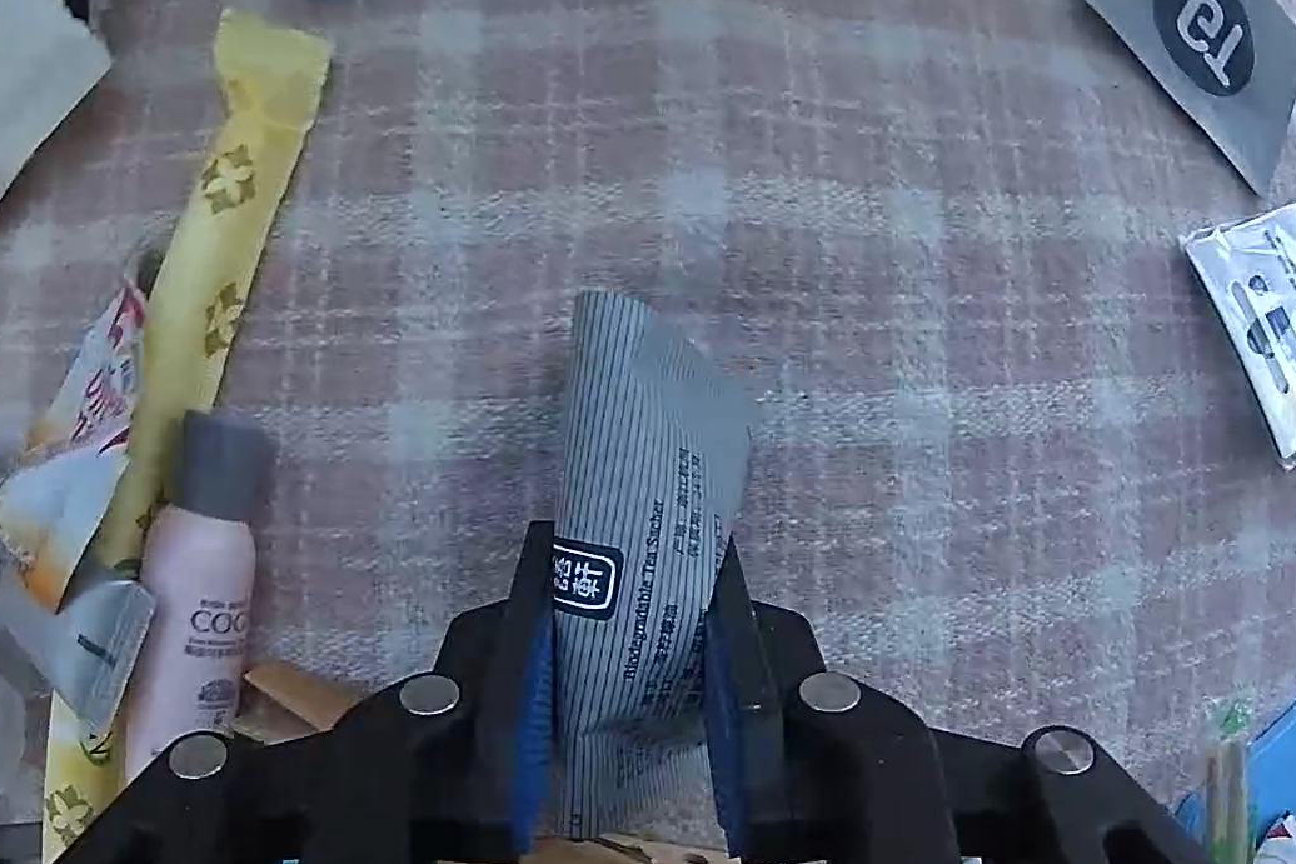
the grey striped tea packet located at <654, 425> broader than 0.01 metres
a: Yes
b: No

a

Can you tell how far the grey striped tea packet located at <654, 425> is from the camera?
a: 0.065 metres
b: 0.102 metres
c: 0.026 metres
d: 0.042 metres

b

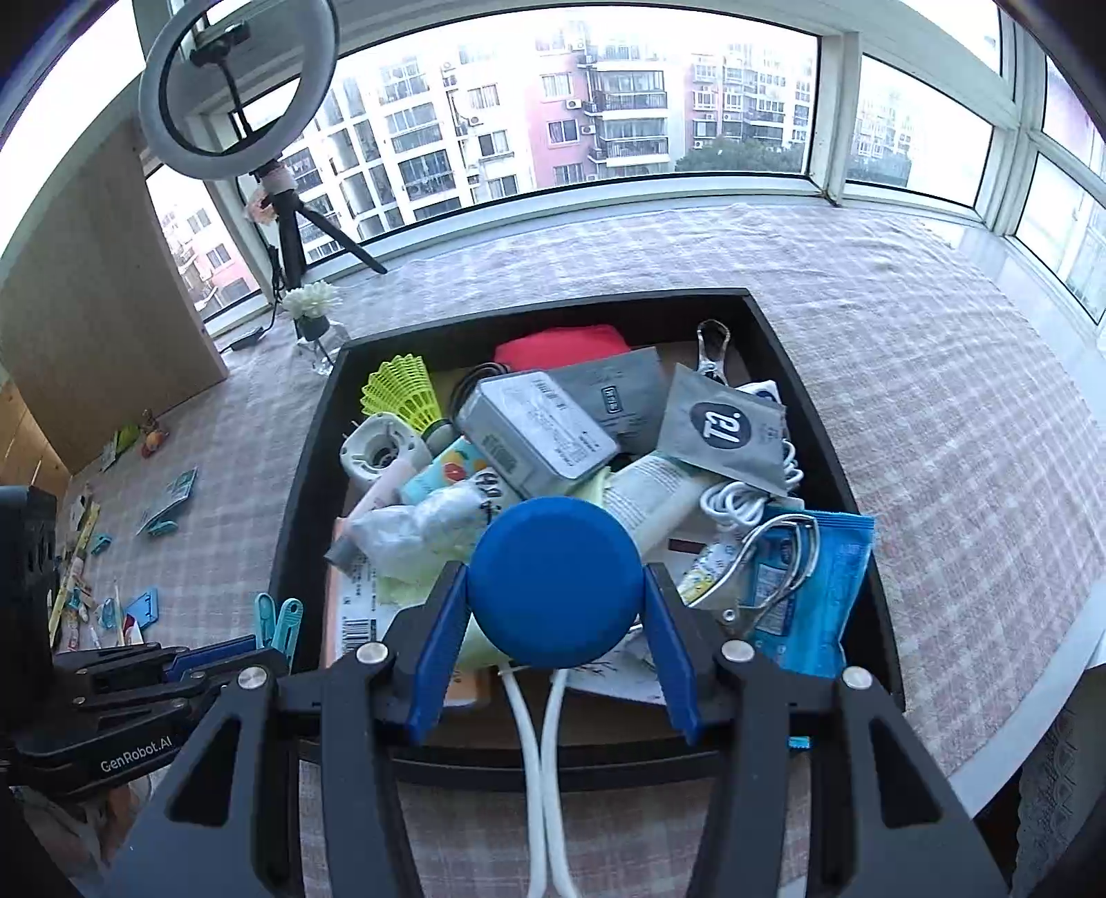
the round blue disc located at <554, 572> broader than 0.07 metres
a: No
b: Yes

a

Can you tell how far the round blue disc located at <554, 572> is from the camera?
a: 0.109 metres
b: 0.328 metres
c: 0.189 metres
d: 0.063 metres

a

